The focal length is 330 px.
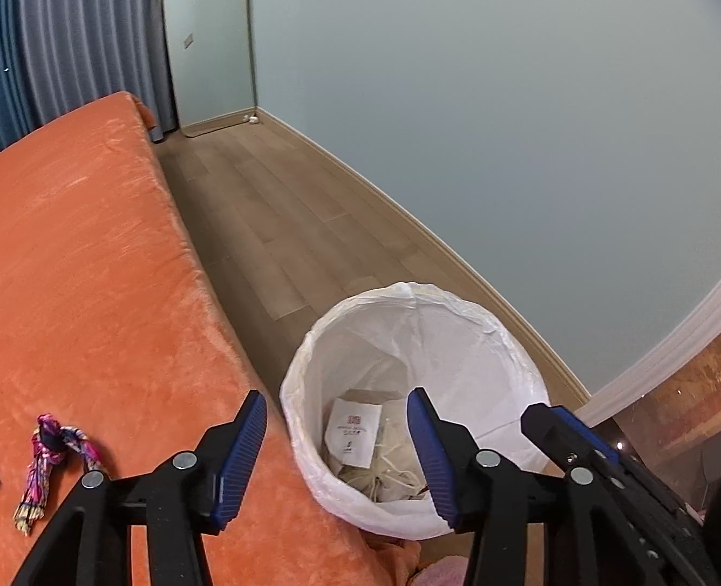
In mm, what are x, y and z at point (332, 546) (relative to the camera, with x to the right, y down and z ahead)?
(-19, 208, 214)

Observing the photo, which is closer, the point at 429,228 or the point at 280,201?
the point at 429,228

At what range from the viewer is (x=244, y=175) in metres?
1.382

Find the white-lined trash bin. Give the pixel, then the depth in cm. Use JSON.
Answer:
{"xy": [469, 331], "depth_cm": 37.1}

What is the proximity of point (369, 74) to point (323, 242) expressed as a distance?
2.150 ft

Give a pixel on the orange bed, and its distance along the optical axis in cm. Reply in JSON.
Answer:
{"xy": [65, 282], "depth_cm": 32.9}

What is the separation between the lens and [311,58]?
3.962 ft

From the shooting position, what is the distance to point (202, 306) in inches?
13.95

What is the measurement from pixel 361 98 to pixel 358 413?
114.7 cm

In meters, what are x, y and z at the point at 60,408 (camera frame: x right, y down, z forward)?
(-0.318, 0.121, 0.228)

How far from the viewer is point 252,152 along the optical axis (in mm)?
1532

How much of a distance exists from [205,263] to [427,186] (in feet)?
2.583

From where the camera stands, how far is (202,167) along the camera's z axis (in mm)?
1398

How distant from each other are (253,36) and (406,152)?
133.4cm

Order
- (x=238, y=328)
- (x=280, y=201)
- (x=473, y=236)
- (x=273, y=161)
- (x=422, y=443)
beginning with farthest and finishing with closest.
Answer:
(x=273, y=161), (x=280, y=201), (x=473, y=236), (x=238, y=328), (x=422, y=443)

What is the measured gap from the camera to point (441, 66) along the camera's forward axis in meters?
0.796

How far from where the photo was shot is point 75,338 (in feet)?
0.931

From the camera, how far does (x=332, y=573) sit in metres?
0.196

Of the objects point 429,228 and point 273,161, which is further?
point 273,161
